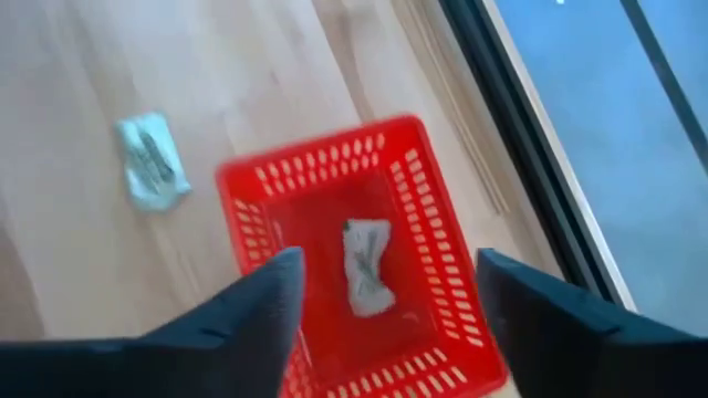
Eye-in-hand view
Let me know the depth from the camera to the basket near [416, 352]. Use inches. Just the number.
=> 8.8
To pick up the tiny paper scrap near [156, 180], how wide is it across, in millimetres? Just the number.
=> 33
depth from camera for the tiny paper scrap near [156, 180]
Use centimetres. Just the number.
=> 22.1
